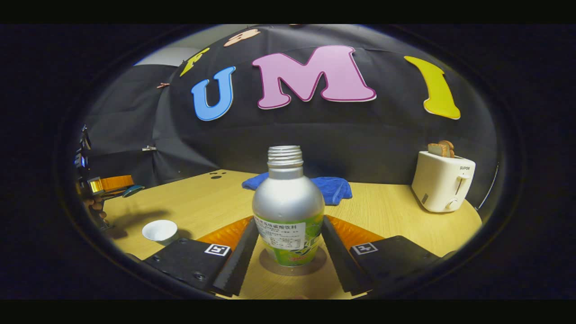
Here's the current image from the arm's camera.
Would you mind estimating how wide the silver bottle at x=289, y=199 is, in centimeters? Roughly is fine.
about 6 centimeters
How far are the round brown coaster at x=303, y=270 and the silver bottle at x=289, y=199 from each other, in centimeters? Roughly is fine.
about 12 centimeters
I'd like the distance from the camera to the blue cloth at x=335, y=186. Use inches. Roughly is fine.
about 14 inches
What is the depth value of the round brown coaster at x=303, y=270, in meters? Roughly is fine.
about 0.13 meters
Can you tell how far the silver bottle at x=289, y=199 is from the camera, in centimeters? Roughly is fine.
about 10 centimeters
